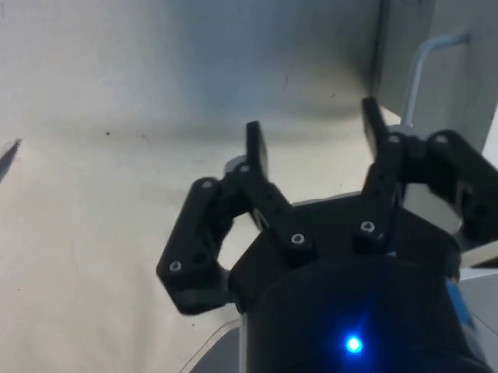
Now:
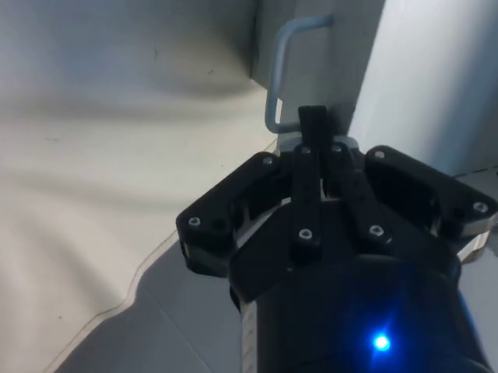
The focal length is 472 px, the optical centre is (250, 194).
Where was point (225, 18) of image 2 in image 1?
[349, 44]
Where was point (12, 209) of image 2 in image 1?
[157, 221]
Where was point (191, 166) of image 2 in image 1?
[309, 186]
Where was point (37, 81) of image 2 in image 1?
[186, 108]
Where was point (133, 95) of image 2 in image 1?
[262, 119]
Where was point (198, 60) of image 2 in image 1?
[322, 84]
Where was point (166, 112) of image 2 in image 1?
[290, 134]
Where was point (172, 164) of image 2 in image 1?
[292, 183]
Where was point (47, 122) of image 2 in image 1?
[190, 144]
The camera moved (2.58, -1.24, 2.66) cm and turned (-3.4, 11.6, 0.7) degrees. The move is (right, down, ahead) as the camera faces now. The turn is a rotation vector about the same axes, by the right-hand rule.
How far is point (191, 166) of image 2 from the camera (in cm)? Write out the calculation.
Same point in image 1: (309, 186)
Lens distortion: small
With the camera's turn undone = (309, 186) rotated by (3.4, -11.6, -0.7) degrees = (213, 158)
Disparity in x = 213 − 191 = 22 px
Pixels from centre = 213 − 250 = -37 px
Depth = (focal length × move right − pixels from centre × move ahead) ÷ disparity = (472 × 2.58 − (-37) × 2.66) ÷ 22 = (1217.76 − (-98.42)) ÷ 22 = 1316.18 ÷ 22 = 59.8 cm
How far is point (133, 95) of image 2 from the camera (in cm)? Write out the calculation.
Same point in image 1: (262, 119)
Lens distortion: small
With the camera's turn undone = (262, 119) rotated by (3.4, -11.6, -0.7) degrees = (164, 89)
Disparity in x = 164 − 133 = 31 px
Pixels from centre = 164 − 250 = -86 px
Depth = (focal length × move right − pixels from centre × move ahead) ÷ disparity = (472 × 2.58 − (-86) × 2.66) ÷ 31 = (1217.76 − (-228.76)) ÷ 31 = 1446.52 ÷ 31 = 46.7 cm
